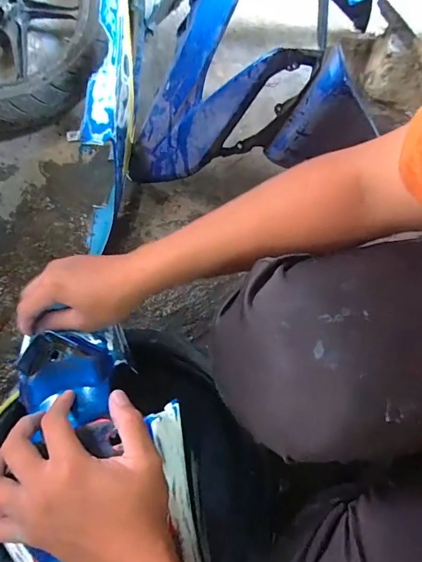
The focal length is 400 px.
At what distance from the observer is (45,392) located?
1.193ft

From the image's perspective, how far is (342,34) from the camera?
91.3cm

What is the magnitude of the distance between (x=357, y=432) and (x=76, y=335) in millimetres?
271

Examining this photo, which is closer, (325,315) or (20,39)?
(325,315)

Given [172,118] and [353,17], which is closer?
[172,118]

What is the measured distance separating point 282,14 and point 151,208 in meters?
0.649

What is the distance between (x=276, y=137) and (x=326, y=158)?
0.262 m

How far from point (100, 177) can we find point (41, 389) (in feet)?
1.699

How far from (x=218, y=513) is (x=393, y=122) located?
2.562 ft

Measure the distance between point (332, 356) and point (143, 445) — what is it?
0.529 feet

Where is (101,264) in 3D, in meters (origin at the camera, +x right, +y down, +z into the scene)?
(-0.111, -0.017, 0.389)

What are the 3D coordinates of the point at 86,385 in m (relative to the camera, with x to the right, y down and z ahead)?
(-0.118, 0.098, 0.366)

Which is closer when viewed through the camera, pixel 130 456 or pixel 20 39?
pixel 130 456

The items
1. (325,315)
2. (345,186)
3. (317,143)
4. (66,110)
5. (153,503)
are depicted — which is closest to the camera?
(325,315)

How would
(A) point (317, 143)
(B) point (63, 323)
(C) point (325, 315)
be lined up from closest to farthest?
1. (C) point (325, 315)
2. (B) point (63, 323)
3. (A) point (317, 143)

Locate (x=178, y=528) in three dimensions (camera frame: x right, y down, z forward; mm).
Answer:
(-29, 212, 341)

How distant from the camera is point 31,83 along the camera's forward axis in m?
0.723

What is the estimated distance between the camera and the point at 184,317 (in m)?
0.721

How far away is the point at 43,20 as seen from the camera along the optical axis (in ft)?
2.694

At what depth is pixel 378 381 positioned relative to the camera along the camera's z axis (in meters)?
0.243

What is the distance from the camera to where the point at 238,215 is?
1.189ft

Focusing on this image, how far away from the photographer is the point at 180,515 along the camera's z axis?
343mm

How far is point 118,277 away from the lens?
1.224ft
